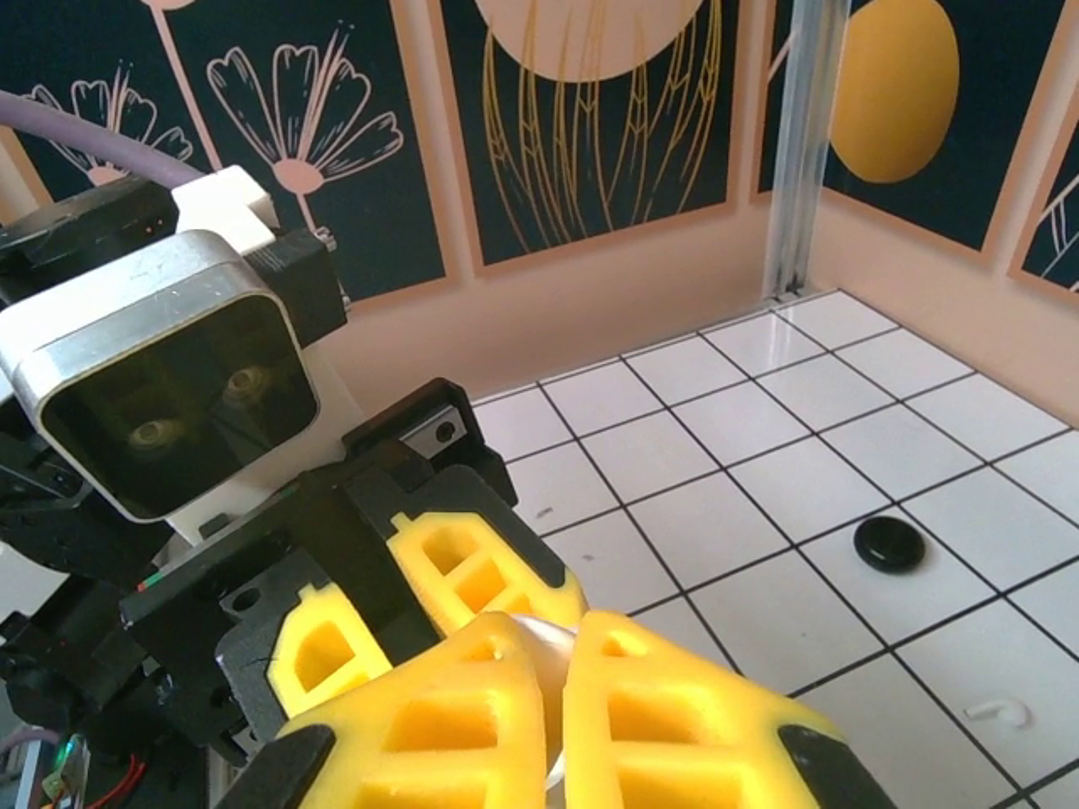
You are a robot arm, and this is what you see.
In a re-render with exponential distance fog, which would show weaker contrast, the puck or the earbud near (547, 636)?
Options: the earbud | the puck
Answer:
the puck
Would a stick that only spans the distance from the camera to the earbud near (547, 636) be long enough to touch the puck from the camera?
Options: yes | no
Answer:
no
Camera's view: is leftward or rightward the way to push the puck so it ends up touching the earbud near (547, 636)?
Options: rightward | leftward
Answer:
leftward
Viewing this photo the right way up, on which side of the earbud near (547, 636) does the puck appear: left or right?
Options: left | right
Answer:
right
